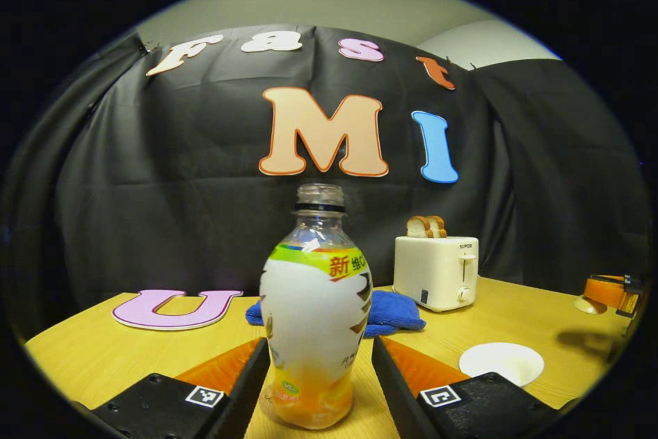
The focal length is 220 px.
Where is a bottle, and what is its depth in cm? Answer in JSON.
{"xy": [314, 277], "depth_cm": 10.4}
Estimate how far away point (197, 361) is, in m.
0.24
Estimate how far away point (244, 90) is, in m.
0.52
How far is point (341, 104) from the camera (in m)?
0.58
